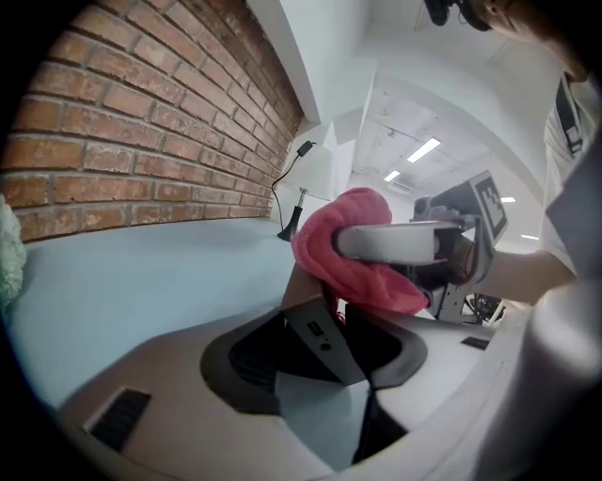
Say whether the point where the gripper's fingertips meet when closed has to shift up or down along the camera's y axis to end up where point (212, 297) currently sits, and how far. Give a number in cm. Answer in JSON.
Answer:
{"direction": "down", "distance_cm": 3.4}

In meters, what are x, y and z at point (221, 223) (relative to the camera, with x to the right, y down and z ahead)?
(-0.313, -0.042, 0.457)

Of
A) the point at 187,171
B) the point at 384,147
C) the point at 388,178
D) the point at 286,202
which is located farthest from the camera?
the point at 388,178

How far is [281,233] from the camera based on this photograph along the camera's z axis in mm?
535

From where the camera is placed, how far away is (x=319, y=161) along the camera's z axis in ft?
1.426

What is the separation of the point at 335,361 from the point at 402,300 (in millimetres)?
69

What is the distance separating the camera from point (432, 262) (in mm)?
82

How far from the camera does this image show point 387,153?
3.433 metres

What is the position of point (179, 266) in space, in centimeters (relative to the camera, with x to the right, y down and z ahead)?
(-21.9, 5.3, 18.6)

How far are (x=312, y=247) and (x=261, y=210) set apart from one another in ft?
2.384

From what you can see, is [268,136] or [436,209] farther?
[268,136]

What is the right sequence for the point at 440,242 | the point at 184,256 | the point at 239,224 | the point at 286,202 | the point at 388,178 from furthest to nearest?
1. the point at 388,178
2. the point at 286,202
3. the point at 239,224
4. the point at 184,256
5. the point at 440,242

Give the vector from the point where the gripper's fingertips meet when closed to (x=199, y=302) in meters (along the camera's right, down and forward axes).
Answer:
(-0.151, 0.036, 0.038)

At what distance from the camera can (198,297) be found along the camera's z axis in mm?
155

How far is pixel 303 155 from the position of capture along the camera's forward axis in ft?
1.378

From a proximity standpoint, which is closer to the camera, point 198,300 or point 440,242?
point 440,242

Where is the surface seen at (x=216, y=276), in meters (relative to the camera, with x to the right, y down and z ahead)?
(-0.156, 0.071, 0.209)

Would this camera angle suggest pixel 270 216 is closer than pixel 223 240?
No

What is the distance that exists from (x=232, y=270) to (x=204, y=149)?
0.362 metres

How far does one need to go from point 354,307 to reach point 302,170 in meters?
0.431

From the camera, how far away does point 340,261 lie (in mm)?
97

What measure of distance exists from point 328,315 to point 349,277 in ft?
0.095

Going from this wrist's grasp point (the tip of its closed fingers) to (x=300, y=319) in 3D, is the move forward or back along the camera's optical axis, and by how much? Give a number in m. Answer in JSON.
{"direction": "back", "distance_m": 0.032}

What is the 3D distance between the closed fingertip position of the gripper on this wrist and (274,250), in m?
0.311

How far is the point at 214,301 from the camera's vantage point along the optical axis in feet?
0.533

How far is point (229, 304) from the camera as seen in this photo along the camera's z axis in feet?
0.551

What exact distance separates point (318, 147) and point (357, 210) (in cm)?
42.4
